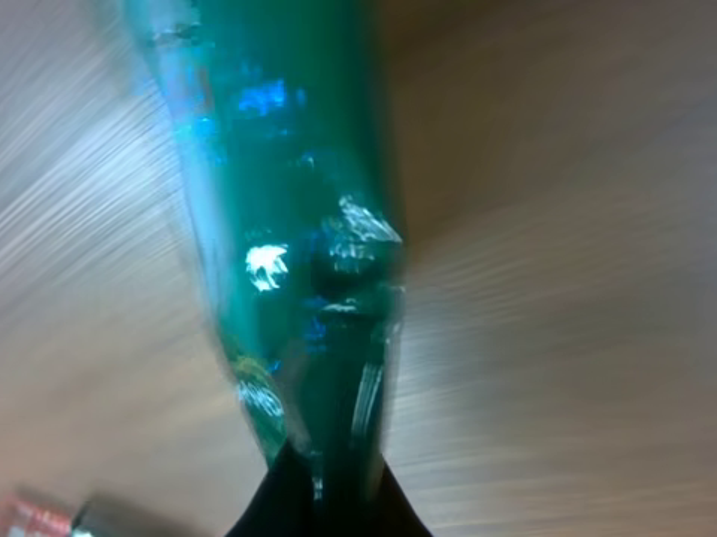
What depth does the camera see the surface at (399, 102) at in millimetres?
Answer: Approximately 164 mm.
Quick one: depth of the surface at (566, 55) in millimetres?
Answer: Estimated at 149 mm.
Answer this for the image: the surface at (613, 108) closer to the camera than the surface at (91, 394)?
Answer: yes
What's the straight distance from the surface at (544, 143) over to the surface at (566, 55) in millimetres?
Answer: Around 27 mm.
